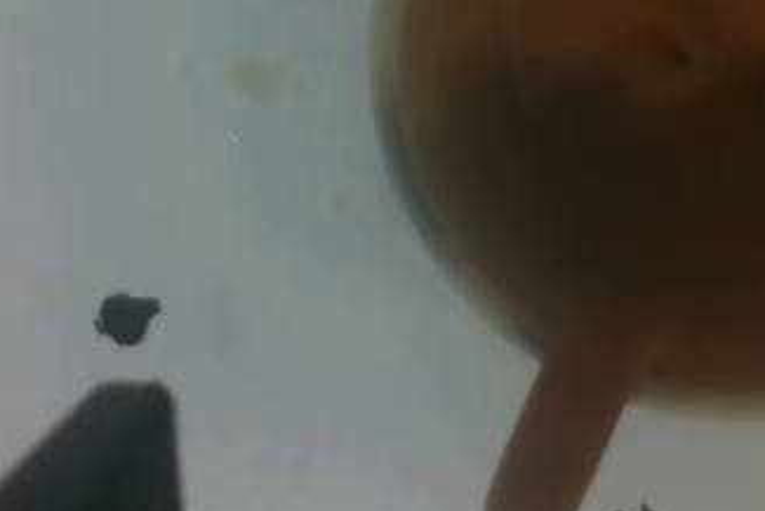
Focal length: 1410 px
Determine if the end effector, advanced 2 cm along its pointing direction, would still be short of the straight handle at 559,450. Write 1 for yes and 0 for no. 1
